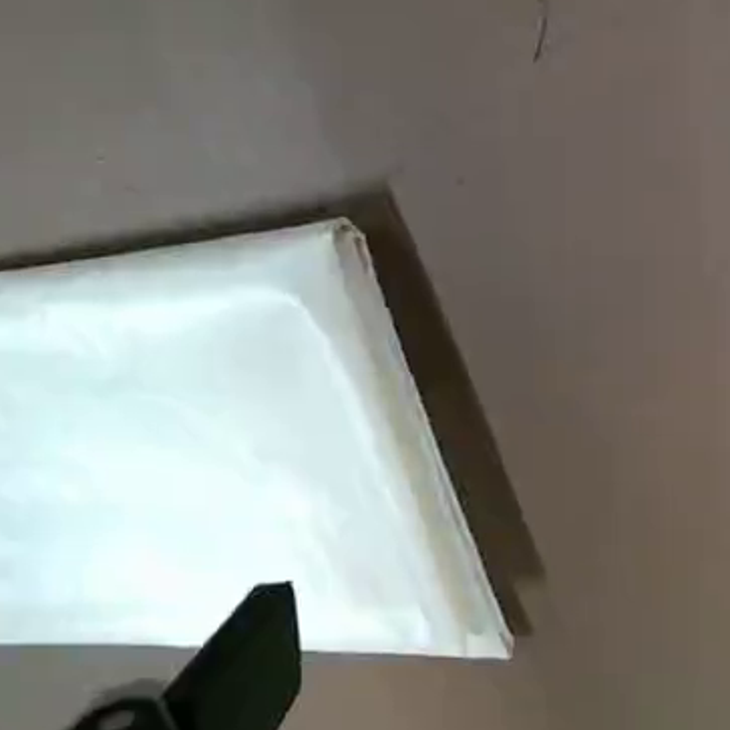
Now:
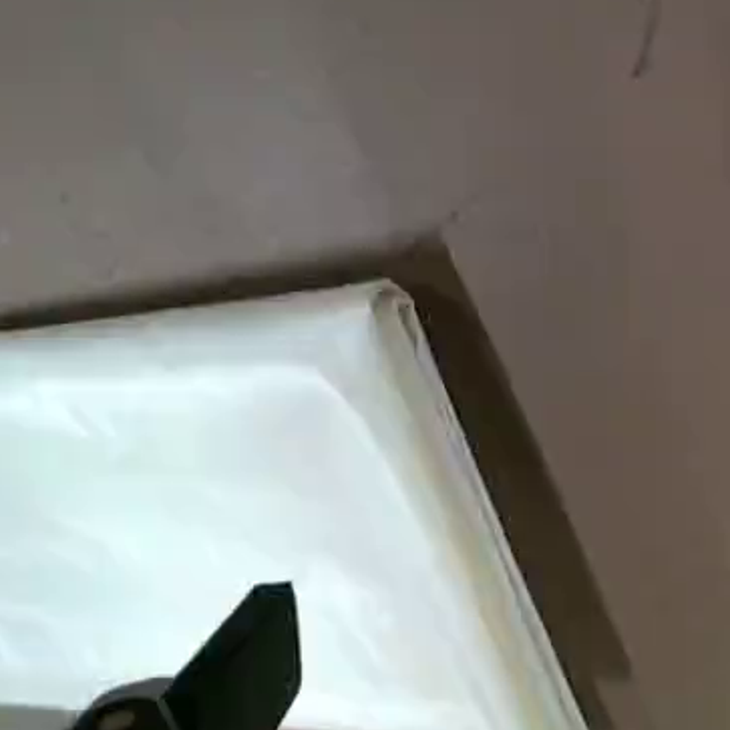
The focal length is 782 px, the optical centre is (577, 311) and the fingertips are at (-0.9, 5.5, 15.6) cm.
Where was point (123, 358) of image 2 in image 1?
[122, 288]
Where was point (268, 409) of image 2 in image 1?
[245, 333]
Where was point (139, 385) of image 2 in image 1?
[136, 311]
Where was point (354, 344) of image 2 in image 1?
[318, 273]
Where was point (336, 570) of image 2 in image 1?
[295, 480]
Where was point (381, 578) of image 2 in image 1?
[333, 485]
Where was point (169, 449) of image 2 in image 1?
[156, 373]
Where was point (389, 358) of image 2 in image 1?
[345, 282]
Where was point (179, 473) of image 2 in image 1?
[163, 396]
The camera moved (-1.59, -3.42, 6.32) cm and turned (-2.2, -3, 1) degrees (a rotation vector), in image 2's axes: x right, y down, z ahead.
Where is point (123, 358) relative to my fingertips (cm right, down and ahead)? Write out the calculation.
In image 1: (122, 288)
Lens distortion: small
With the camera's turn undone = (122, 288) rotated by (2.2, 3, -1) degrees = (174, 266)
Parallax in y = 266 − 358 = -92 px
Pixels from centre = 266 − 311 = -45 px
Depth = (focal length × move down − pixels from centre × move ahead) / parallax = (782 × (-3.42) − (-45) × 6.32) / (-92) = (-2674.44 − (-284.4)) / (-92) = -2390.04 / (-92) = 26.0 cm
Right of the camera ≈ -15.3 cm
Down from the camera ≈ 1.6 cm
Offset = (right, down, depth) − fingertips = (-15.3, 1.6, 26.0) − (-0.9, 5.5, 15.6) = (-14.4, -3.9, 10.4) cm
Between the fingers? no
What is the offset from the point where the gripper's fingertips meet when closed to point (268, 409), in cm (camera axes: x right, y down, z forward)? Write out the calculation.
In image 1: (245, 333)
Lens distortion: small
With the camera's turn undone = (245, 333) rotated by (2.2, 3, -1) degrees = (293, 308)
Parallax in y = 308 − 409 = -101 px
Pixels from centre = 308 − 311 = -3 px
Depth = (focal length × move down − pixels from centre × move ahead) / parallax = (782 × (-3.42) − (-3) × 6.32) / (-101) = (-2674.44 − (-18.96)) / (-101) = -2655.48 / (-101) = 26.3 cm
Right of the camera = (x − centre x) × depth / focal length = (268 − 577) × 26.3 / 782 = -10.4 cm
Down from the camera = (y − centre y) × depth / focal length = (409 − 311) × 26.3 / 782 = 3.3 cm
Offset = (right, down, depth) − fingertips = (-10.4, 3.3, 26.3) − (-0.9, 5.5, 15.6) = (-9.5, -2.2, 10.7) cm
Between the fingers? no
